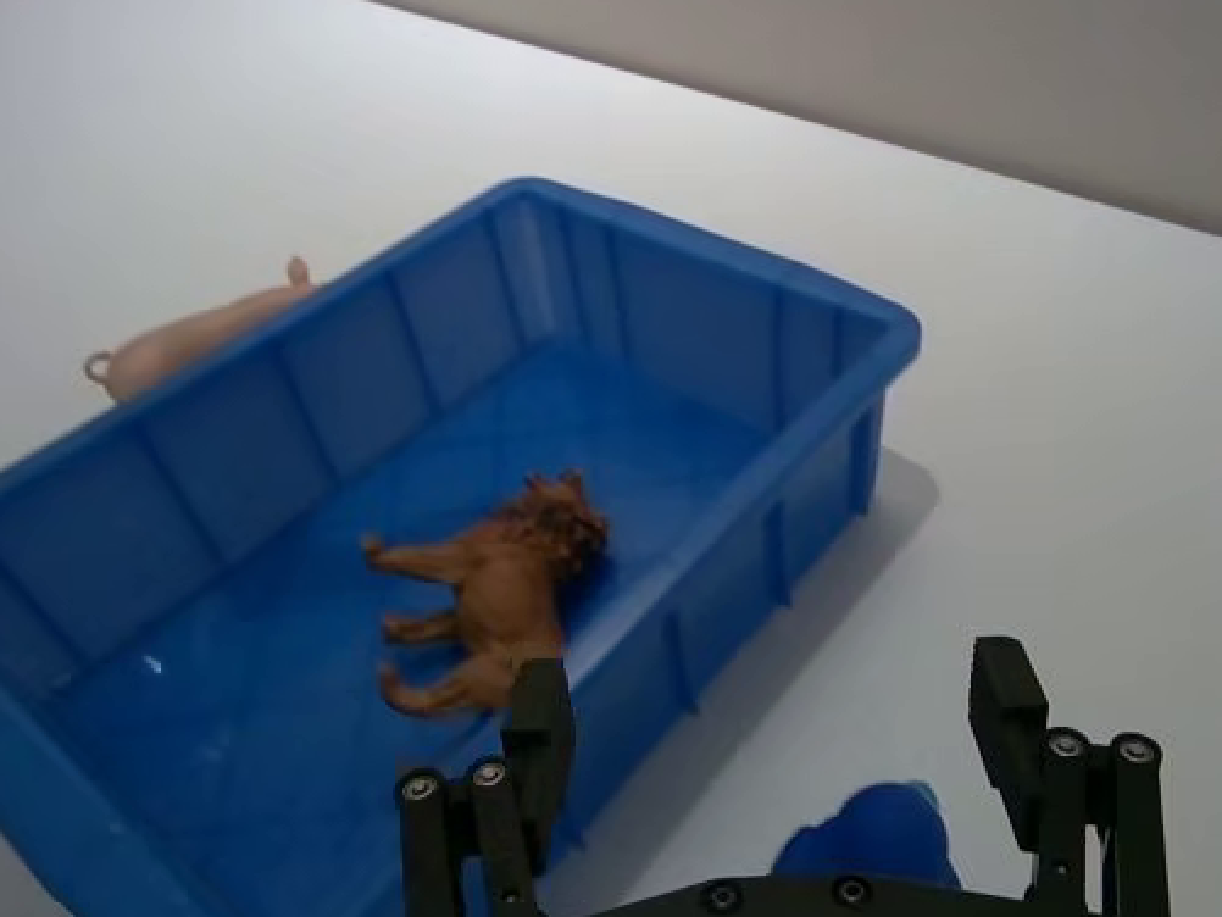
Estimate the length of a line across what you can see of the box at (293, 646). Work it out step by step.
Physical size ≈ 25.0 cm
Opposite edges: (41, 881), (729, 242)
Size in pixels = √((729 − 41)² + (881 − 242)²) = 939 px
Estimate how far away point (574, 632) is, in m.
0.295
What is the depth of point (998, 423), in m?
0.370
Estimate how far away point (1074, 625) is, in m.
0.299
